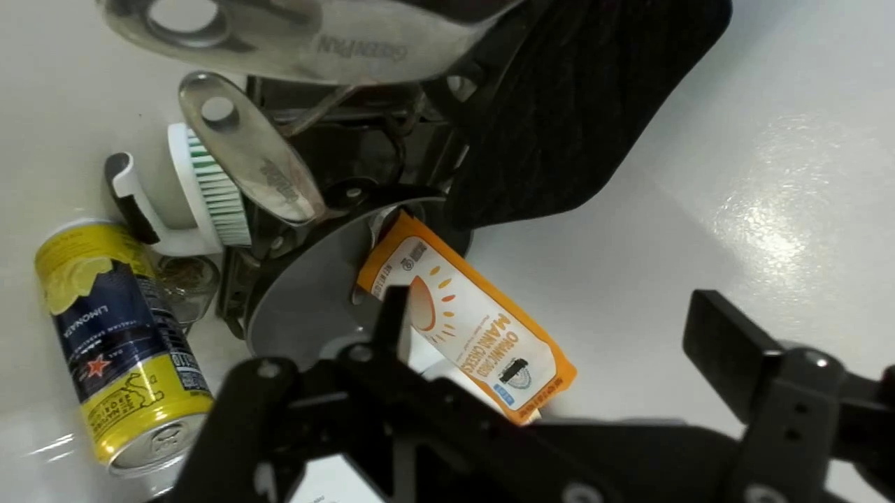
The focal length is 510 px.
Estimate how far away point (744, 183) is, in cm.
41.9
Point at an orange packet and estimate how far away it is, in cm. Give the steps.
Position in the image: (468, 321)
Opposite edges: (378, 241), (552, 398)
Span in pixels = sqrt((552 - 378)^2 + (398 - 241)^2) = 234 px
Physical span ≈ 18.9 cm
Depth = focal length * physical span / span in pixels = 510 * 18.9 / 234 = 41.2 cm
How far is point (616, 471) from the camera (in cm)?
8.4
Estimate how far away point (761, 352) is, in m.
0.125
